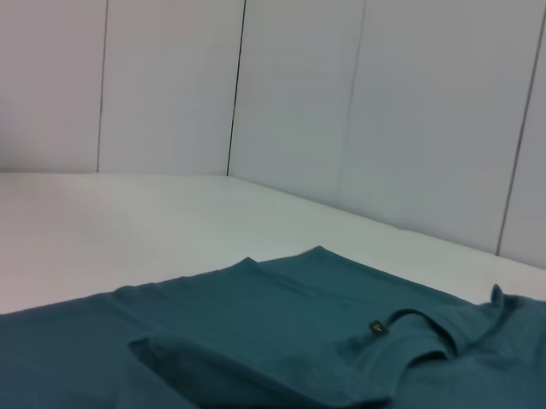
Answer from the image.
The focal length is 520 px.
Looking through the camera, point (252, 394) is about 36cm away.
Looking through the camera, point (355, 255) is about 81cm away.
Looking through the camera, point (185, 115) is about 137cm away.
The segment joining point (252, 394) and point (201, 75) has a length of 115cm.
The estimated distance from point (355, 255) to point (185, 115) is 73cm.
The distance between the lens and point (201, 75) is 139cm.
